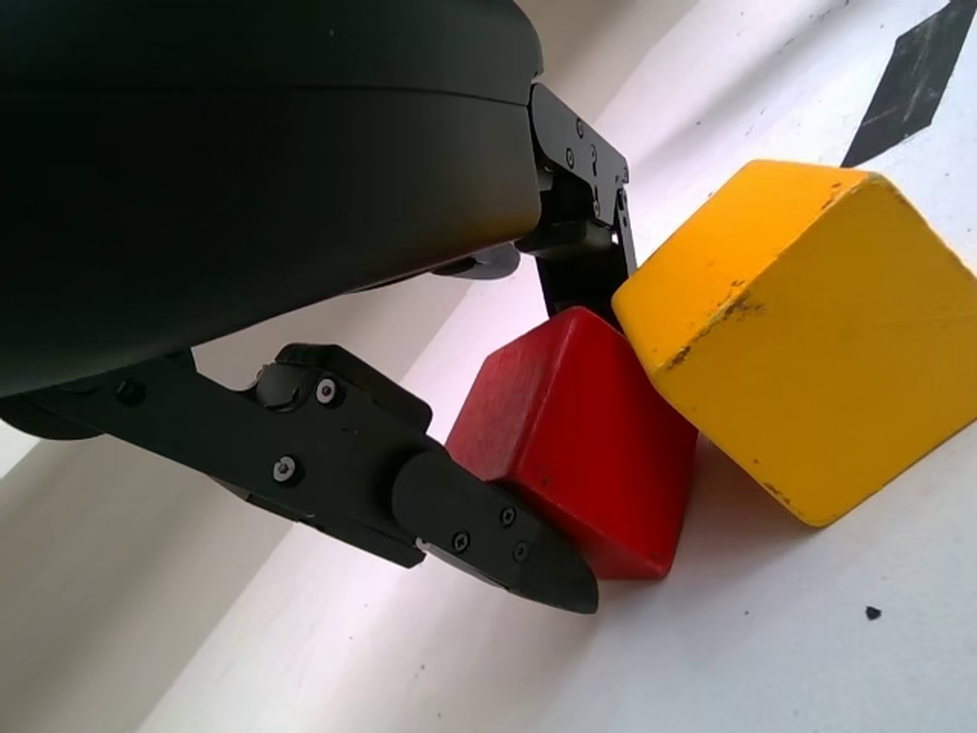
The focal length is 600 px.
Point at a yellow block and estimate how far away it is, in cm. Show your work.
Location: (802, 319)
Endpoints: (710, 437), (927, 227)
Size in the image = sqrt((927 - 710)**2 + (437 - 227)**2) = 302 px
Physical size ~ 5.0 cm
Depth = focal length * physical size / size in the image = 600 * 5.0 / 302 = 9.9 cm
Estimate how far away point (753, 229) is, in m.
0.114
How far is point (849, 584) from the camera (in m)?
0.105
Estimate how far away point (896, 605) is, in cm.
9.9
